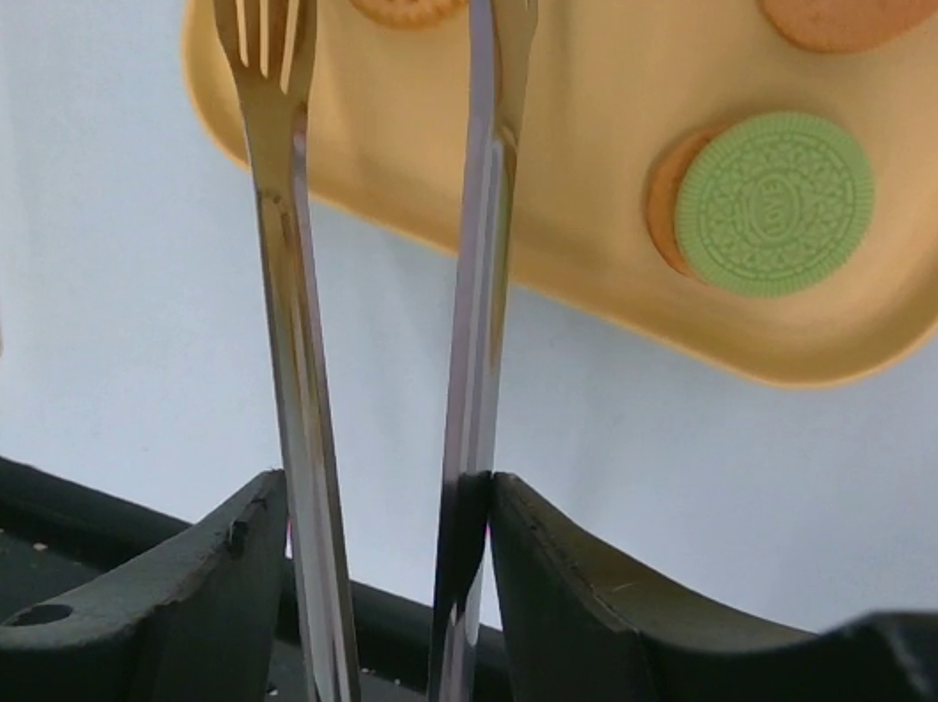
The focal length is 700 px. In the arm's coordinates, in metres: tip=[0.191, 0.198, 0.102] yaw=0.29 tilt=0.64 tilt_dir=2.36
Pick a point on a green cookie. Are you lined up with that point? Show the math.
Green cookie: pixel (777, 195)
Where the gripper would land if it went straight down: (479, 375)
Offset right in the image ~ 0.077 m
Offset up in the image ~ 0.057 m
Image right, in the arm's axes = (cos(yaw), sin(yaw)) = (cos(0.29), sin(0.29)) = (0.958, 0.286)
Image up, in the arm's axes = (-sin(yaw), cos(yaw)) = (-0.286, 0.958)
Move = offset right * image right + offset up * image up = 0.077 * (0.958, 0.286) + 0.057 * (-0.286, 0.958) = (0.057, 0.077) m
Goal = tip + move = (0.191, 0.198) + (0.057, 0.077) = (0.248, 0.275) m
Length of the move = sqrt(0.057**2 + 0.077**2) = 0.096 m
Lined up (within 0.02 m)? 0.096 >= 0.02, so no
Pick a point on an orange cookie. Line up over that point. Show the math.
Orange cookie: pixel (836, 15)
Where the gripper would land if it went straight down: (479, 375)
Offset right in the image ~ 0.083 m
Offset up in the image ~ 0.096 m
Image right, in the arm's axes = (cos(yaw), sin(yaw)) = (cos(0.29), sin(0.29)) = (0.958, 0.286)
Image up, in the arm's axes = (-sin(yaw), cos(yaw)) = (-0.286, 0.958)
Move = offset right * image right + offset up * image up = 0.083 * (0.958, 0.286) + 0.096 * (-0.286, 0.958) = (0.052, 0.116) m
Goal = tip + move = (0.191, 0.198) + (0.052, 0.116) = (0.243, 0.314) m
Length of the move = sqrt(0.052**2 + 0.116**2) = 0.127 m
Already lined up (within 0.02 m)? 0.127 >= 0.02, so no
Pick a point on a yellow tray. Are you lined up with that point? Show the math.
Yellow tray: pixel (643, 62)
Where the gripper would land if it went straight down: (479, 375)
Offset right in the image ~ 0.042 m
Offset up in the image ~ 0.090 m
Image right, in the arm's axes = (cos(yaw), sin(yaw)) = (cos(0.29), sin(0.29)) = (0.958, 0.286)
Image up, in the arm's axes = (-sin(yaw), cos(yaw)) = (-0.286, 0.958)
Move = offset right * image right + offset up * image up = 0.042 * (0.958, 0.286) + 0.090 * (-0.286, 0.958) = (0.014, 0.098) m
Goal = tip + move = (0.191, 0.198) + (0.014, 0.098) = (0.205, 0.296) m
Length of the move = sqrt(0.014**2 + 0.098**2) = 0.099 m
Lined up (within 0.02 m)? 0.099 >= 0.02, so no
